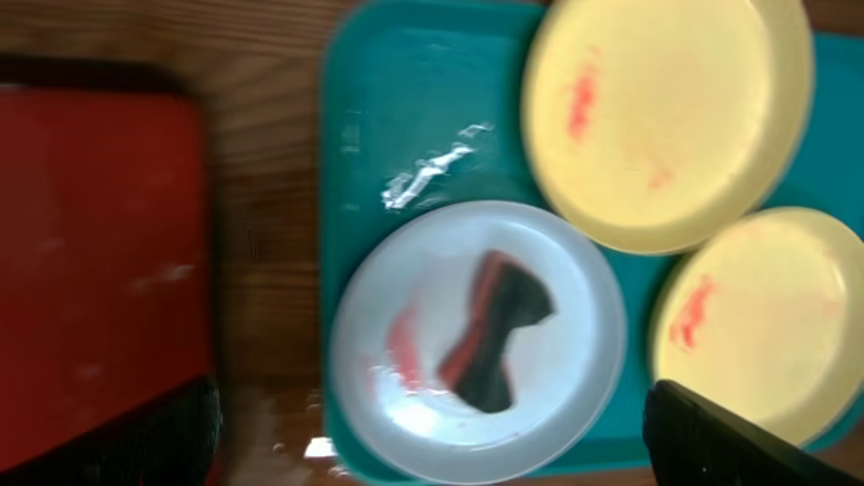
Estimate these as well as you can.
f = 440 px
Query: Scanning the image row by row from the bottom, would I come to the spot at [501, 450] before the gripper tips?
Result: Yes
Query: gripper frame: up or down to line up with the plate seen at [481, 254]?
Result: Down
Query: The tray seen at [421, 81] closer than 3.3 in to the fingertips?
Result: No
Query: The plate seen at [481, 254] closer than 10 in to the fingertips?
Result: Yes
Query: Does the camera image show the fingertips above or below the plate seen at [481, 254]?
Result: Below
